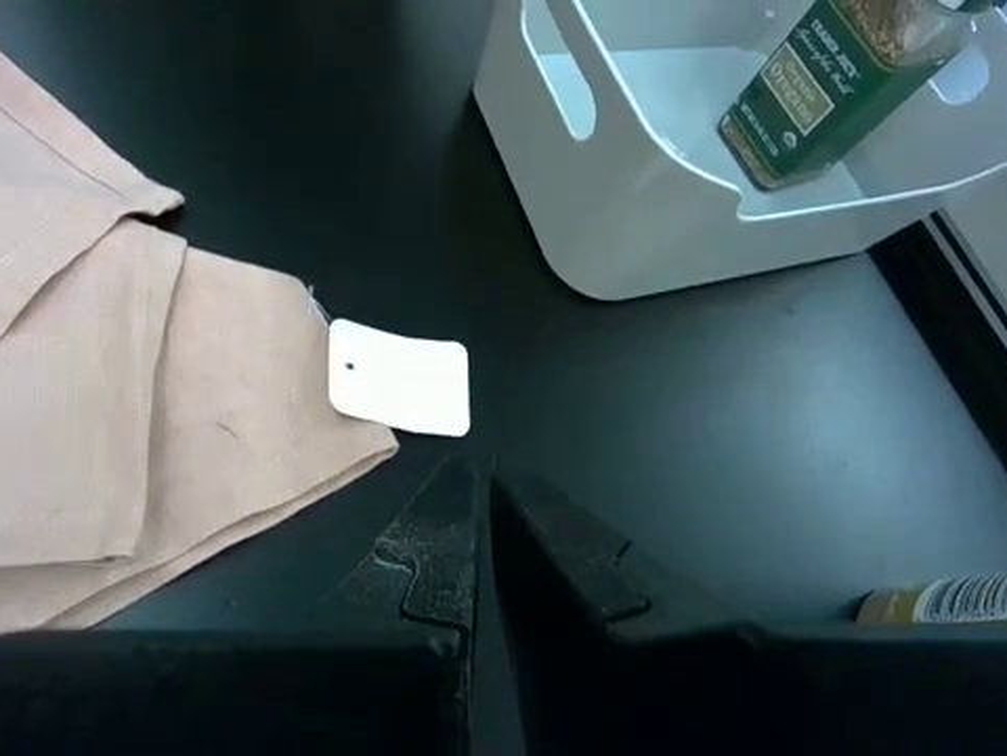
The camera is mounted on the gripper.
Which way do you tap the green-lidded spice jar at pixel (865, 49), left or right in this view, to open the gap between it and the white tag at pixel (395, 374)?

right

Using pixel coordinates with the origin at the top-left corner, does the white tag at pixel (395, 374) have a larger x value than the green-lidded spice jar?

no

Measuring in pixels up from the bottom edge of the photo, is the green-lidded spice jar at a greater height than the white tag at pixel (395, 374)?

yes

